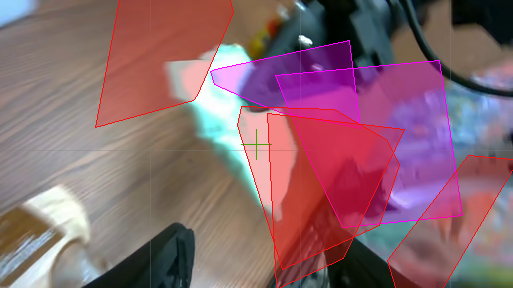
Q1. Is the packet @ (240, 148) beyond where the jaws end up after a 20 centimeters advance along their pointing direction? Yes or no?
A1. no

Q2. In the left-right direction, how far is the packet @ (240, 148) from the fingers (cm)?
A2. 1.0 centimeters left

